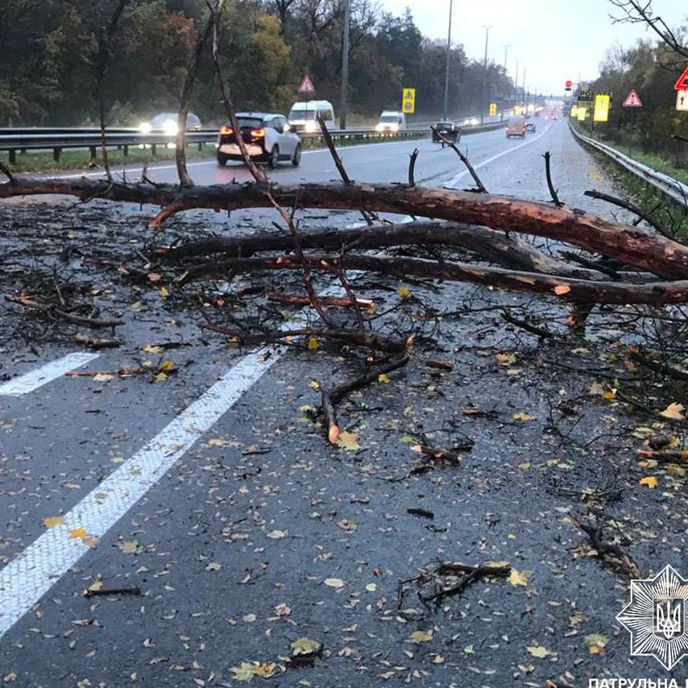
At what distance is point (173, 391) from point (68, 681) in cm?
264

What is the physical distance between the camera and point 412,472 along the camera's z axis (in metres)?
3.92

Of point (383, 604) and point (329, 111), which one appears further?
point (329, 111)

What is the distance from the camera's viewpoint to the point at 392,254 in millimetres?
6912

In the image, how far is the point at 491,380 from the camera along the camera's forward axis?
5.32 m

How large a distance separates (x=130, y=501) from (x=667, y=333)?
14.0 feet

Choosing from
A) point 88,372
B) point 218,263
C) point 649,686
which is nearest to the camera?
point 649,686

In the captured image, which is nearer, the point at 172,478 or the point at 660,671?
the point at 660,671

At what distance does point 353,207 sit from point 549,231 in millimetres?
1940

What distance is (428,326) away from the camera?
21.8ft

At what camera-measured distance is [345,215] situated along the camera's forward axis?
13.1 m

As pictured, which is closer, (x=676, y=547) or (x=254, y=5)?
(x=676, y=547)

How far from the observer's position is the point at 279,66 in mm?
63080

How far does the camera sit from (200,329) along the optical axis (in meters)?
6.35

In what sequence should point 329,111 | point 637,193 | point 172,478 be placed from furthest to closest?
point 329,111 → point 637,193 → point 172,478

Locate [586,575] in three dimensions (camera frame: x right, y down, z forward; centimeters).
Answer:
(87, 84, 309)

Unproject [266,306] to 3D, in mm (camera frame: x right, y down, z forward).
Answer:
(-642, -310, 6894)

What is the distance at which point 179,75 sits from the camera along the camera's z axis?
5534 cm

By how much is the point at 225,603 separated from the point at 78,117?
162 ft

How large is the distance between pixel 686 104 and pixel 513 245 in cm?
1107

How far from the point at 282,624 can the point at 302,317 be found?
4.07 metres

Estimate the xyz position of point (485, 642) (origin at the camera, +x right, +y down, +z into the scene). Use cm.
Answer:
(44, 94, 270)

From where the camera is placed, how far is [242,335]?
6019 mm
